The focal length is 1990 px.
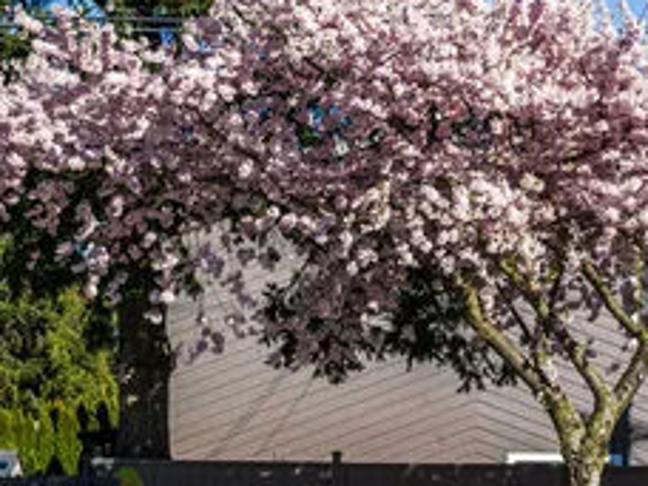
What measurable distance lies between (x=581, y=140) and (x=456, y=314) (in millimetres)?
4035

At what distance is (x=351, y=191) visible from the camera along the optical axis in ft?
62.6

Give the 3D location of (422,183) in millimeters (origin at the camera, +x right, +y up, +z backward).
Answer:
(937, 570, -18941)

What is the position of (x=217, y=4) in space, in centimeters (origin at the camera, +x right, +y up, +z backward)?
(-106, 237, -1977)

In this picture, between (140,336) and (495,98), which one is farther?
(140,336)

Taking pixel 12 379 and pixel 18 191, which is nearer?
pixel 18 191

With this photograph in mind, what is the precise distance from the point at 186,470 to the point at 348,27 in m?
6.93

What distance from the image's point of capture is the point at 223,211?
67.1ft

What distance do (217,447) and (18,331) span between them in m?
41.5

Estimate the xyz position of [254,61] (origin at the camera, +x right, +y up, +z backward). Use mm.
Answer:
(-663, 1735, -18953)

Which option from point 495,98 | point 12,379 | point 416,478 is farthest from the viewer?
point 12,379

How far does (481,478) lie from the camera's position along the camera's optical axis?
75.7ft

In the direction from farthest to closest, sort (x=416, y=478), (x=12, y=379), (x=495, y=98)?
(x=12, y=379) → (x=416, y=478) → (x=495, y=98)

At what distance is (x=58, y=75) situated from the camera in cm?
1968

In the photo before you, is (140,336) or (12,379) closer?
(140,336)

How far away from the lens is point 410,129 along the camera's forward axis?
746 inches

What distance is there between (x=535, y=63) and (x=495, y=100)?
0.79 metres

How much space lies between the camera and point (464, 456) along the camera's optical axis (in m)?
31.5

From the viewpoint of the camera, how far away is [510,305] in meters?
21.0

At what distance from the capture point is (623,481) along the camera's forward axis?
23144mm

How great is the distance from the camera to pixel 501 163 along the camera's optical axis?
19.2m

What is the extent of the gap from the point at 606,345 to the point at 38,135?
46.2 feet

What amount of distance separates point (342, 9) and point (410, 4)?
2.12 feet
